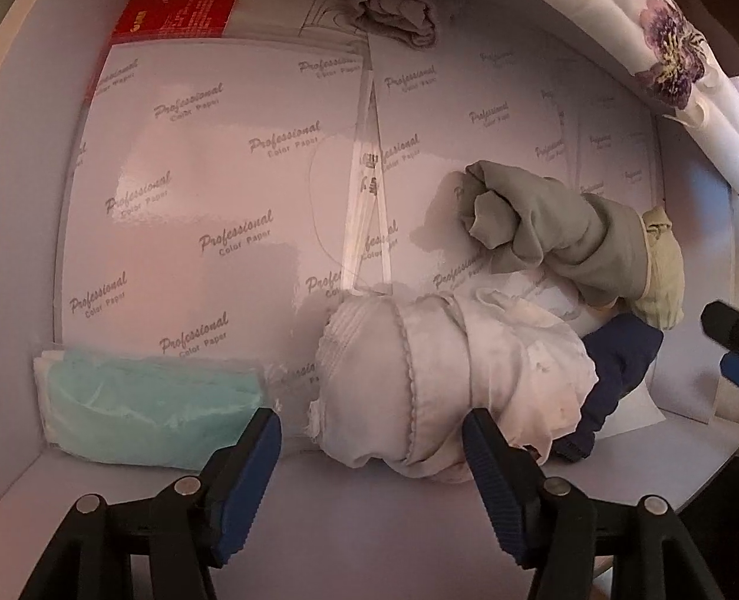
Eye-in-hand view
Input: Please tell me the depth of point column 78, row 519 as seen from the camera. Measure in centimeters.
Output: 5.6
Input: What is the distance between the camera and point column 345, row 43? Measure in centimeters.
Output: 21.0
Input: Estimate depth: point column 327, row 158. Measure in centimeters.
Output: 21.1
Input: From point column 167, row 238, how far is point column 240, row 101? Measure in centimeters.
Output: 8.4
